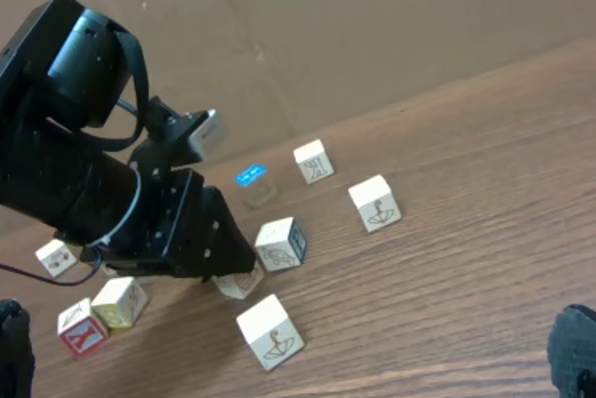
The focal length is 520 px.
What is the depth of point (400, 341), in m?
0.316
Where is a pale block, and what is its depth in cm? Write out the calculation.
Location: (274, 341)
Edges: (254, 307), (286, 358)
Size in pixels = √((286 − 254)² + (358 − 307)²) = 60 px
Actual size ≈ 3.9 cm
Depth = focal length × actual size / size in pixels = 520 × 3.9 / 60 = 33.8 cm
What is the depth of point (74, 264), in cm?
59.8
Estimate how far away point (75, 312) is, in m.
0.445
